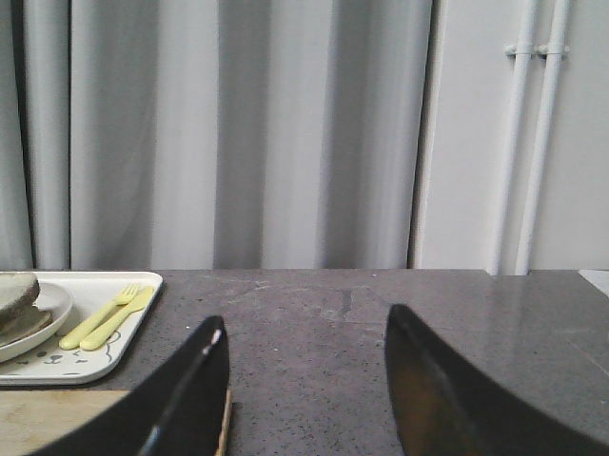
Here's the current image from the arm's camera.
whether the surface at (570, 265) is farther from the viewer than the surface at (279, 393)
Yep
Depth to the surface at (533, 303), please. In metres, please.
0.665 m
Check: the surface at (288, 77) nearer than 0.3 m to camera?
Nope
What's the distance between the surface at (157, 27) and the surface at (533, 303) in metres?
0.684 m
